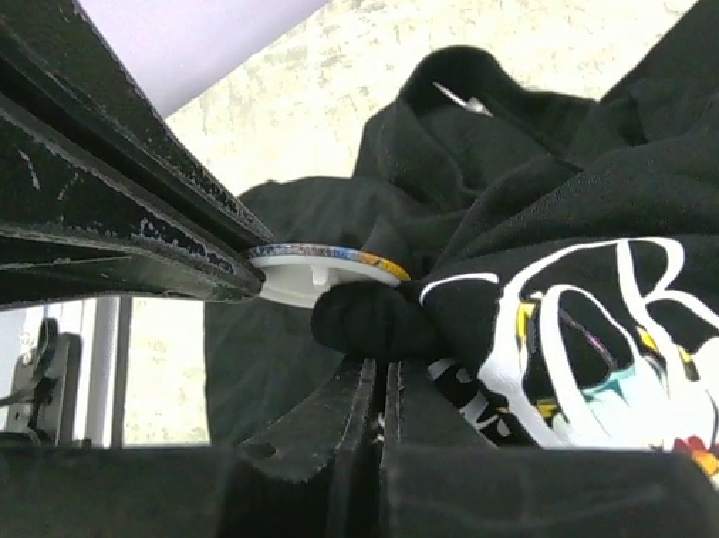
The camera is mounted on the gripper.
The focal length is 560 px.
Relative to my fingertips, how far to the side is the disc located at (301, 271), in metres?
left by 0.017 m
